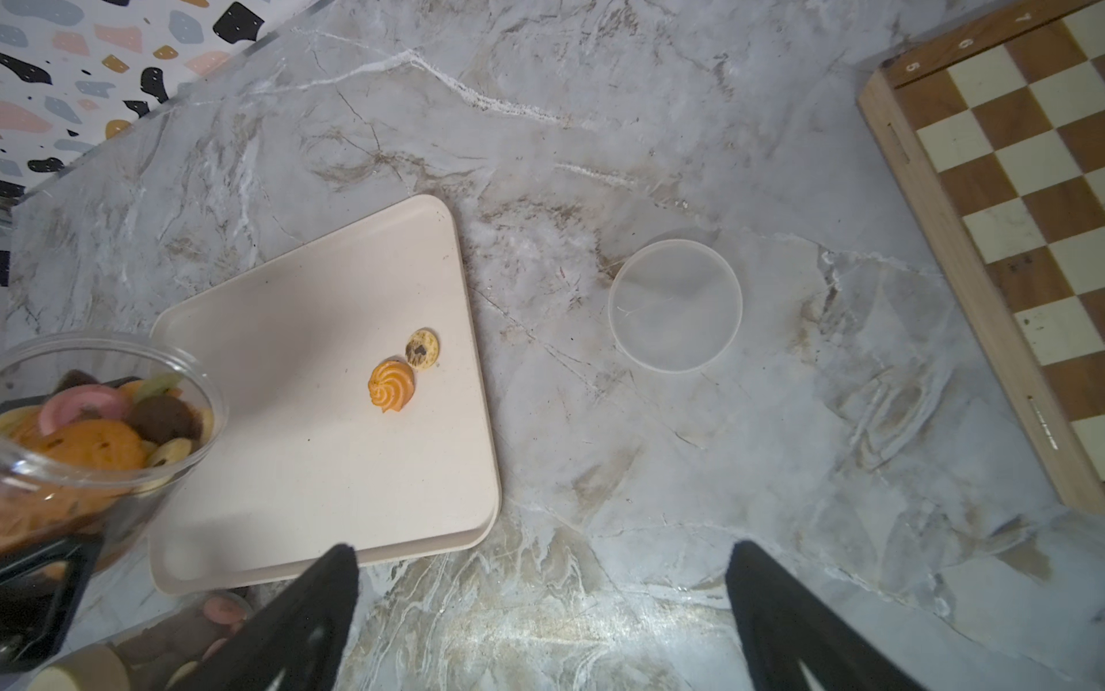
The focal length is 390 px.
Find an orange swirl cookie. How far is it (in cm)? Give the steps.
Location: (393, 375)
Opposite edges: (368, 385), (414, 385)
Span in the image = 414 - 368 = 46 px
Real span ≈ 4.0 cm
Depth = focal length · real span / span in the image = 390 · 4.0 / 46 = 33.9 cm
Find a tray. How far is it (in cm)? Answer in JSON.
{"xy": [320, 471], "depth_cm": 33.9}
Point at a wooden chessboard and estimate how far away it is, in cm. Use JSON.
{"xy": [984, 109], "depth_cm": 20.4}
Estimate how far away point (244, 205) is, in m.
0.42
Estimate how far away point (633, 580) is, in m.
0.25
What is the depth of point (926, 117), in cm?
21.1
